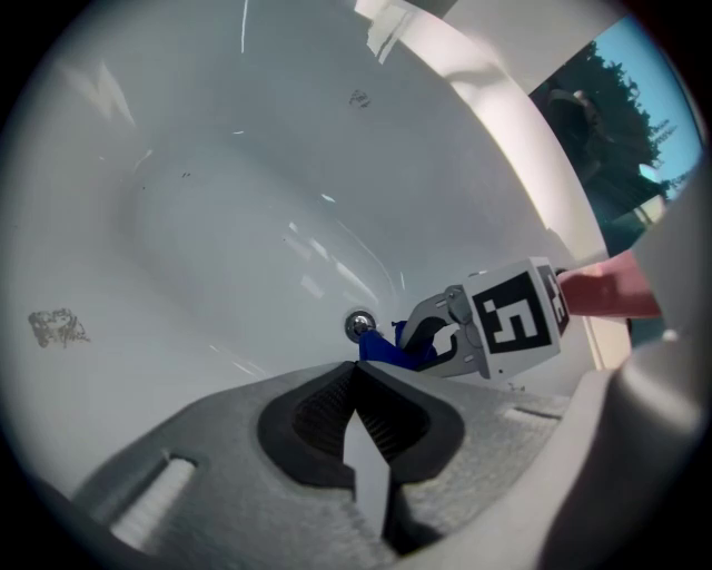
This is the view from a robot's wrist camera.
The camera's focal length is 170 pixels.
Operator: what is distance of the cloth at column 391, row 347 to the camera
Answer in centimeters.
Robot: 22.0 centimeters from the camera.
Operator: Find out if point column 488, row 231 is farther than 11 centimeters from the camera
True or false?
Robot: true
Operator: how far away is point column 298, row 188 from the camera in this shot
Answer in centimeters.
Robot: I'd estimate 33.6 centimeters.
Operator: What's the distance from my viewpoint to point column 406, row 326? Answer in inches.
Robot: I'd say 8.5 inches.
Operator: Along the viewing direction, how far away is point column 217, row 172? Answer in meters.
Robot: The camera is 0.278 meters from point column 217, row 172.
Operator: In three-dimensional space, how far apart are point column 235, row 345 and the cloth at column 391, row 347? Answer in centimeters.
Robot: About 26.0 centimeters, straight-line.
